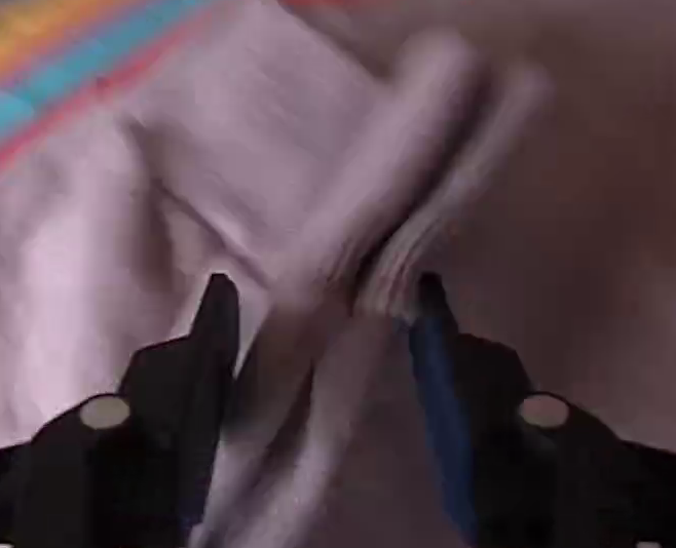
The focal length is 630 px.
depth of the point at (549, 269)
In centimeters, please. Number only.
18.5
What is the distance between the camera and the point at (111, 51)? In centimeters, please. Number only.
35.0
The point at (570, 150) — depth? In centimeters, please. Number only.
20.7
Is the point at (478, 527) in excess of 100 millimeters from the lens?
no
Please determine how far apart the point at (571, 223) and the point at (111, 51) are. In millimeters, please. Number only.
288
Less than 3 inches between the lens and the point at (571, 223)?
no
